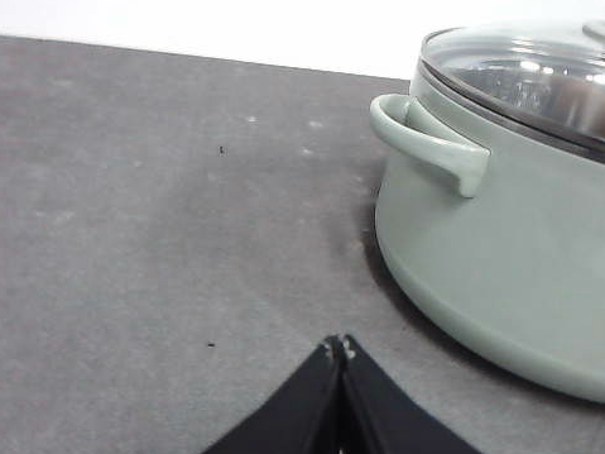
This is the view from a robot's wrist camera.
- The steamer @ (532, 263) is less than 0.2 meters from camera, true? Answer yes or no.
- No.
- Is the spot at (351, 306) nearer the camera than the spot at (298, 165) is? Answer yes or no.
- Yes.
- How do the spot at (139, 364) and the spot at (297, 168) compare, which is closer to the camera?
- The spot at (139, 364).
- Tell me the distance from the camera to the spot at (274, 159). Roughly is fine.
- About 0.50 meters.
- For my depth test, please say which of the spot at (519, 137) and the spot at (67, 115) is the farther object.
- The spot at (67, 115).
